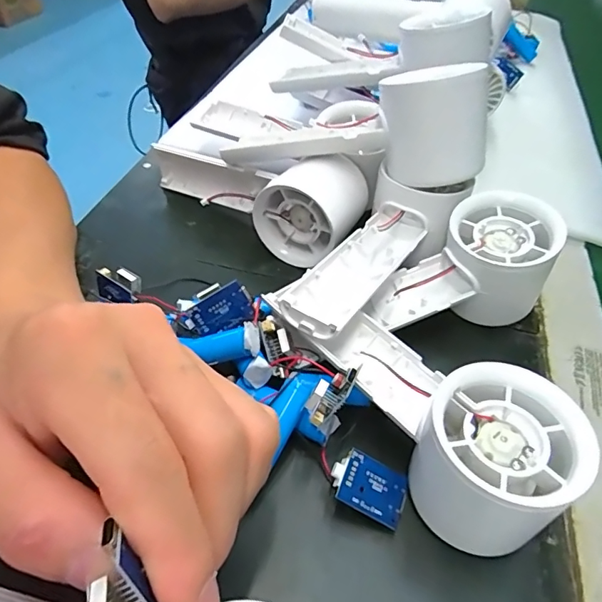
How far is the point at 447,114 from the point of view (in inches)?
9.47

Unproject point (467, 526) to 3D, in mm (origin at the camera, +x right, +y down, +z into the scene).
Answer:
(66, 89, 187)

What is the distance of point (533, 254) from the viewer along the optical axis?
24.5 centimetres

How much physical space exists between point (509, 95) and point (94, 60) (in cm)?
203.9

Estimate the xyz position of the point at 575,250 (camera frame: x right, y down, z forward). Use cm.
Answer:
(19.3, -3.5, 33.2)

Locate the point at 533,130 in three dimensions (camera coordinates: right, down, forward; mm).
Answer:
(236, -173, 478)

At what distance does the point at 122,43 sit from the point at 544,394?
7.723 feet

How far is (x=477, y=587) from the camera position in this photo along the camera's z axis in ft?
0.60

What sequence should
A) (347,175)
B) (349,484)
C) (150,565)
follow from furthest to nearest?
(347,175), (349,484), (150,565)

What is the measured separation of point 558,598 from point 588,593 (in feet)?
0.04

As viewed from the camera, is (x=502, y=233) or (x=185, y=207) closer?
(x=502, y=233)

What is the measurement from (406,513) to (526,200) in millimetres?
175

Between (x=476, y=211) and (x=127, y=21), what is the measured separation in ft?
7.45

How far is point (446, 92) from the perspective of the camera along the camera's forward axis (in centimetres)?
23.4

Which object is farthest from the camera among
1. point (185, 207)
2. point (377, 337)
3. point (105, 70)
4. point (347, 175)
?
point (105, 70)

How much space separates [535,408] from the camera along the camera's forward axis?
0.609 ft

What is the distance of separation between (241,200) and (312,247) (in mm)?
68

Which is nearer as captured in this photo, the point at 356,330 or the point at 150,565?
the point at 150,565

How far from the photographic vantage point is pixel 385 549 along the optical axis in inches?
7.62

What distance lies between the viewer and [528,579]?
0.610ft

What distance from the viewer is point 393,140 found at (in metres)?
0.26

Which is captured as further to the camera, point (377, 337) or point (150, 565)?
point (377, 337)

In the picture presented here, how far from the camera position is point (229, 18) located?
2.742 ft
